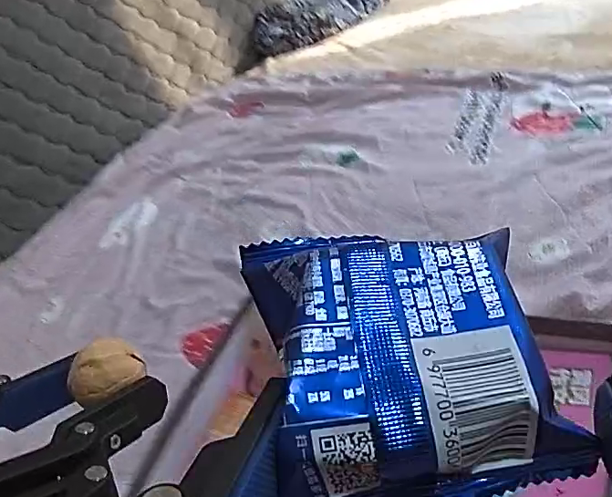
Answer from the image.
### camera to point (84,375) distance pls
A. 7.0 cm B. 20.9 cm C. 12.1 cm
B.

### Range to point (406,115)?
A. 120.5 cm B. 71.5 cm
B.

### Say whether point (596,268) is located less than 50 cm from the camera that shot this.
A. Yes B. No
A.

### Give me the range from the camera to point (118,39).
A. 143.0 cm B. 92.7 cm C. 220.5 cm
B.

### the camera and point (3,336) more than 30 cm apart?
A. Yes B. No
A.

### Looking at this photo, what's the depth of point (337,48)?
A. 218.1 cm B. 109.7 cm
B.

